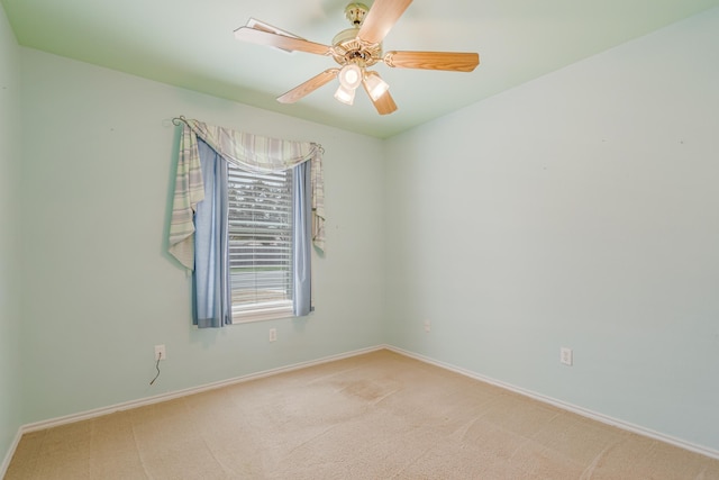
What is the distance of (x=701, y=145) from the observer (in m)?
2.01

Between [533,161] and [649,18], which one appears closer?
[649,18]

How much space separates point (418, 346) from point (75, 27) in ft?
12.3

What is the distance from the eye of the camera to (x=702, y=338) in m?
2.01

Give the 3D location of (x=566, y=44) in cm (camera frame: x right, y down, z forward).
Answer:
(135, -127, 227)

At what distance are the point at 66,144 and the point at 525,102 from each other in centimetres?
343

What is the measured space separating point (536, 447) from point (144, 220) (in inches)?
122

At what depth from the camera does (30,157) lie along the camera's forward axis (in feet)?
7.57

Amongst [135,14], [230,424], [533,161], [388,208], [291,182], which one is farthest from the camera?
[388,208]

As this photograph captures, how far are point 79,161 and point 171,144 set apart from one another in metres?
0.62

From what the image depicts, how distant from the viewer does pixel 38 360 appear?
230cm

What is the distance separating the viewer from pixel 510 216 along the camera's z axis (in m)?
2.94

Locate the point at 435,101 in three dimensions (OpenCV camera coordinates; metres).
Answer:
(0.68, -1.24, 3.13)

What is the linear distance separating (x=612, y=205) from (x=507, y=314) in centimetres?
115

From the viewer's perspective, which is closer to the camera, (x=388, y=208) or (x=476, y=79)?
(x=476, y=79)

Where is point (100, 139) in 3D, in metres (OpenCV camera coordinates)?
(-1.89, -0.73, 2.54)

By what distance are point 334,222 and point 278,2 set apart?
220 cm

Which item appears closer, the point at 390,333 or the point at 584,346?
the point at 584,346

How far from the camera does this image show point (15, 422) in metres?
2.09

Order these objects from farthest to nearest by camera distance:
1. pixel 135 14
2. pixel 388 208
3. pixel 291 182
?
pixel 388 208
pixel 291 182
pixel 135 14

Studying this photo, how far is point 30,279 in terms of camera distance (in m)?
2.29

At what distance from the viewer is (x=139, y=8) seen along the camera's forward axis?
1925 mm

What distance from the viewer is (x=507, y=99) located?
2.95 m
